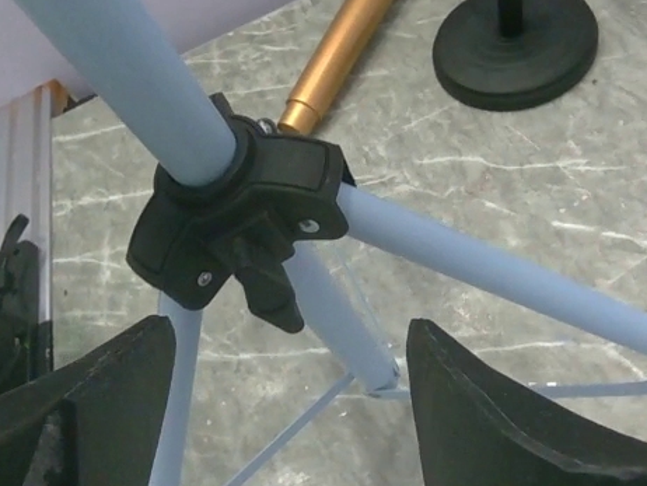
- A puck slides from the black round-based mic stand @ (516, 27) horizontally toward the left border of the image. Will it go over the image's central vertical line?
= yes
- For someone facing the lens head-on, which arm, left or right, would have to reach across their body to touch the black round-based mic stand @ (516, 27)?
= right
